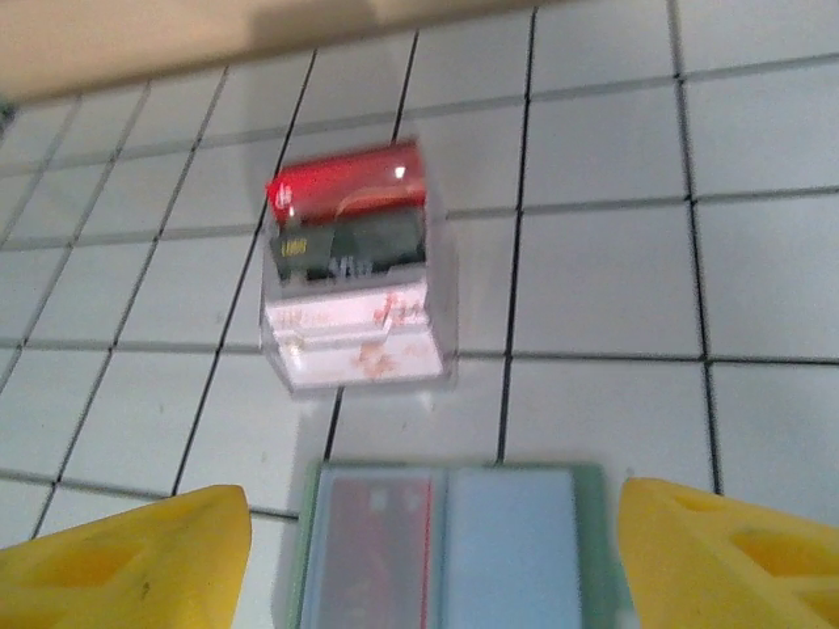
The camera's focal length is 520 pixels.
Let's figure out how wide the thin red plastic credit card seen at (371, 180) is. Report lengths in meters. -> approximately 0.03m
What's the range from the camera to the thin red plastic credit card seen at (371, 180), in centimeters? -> approximately 29cm
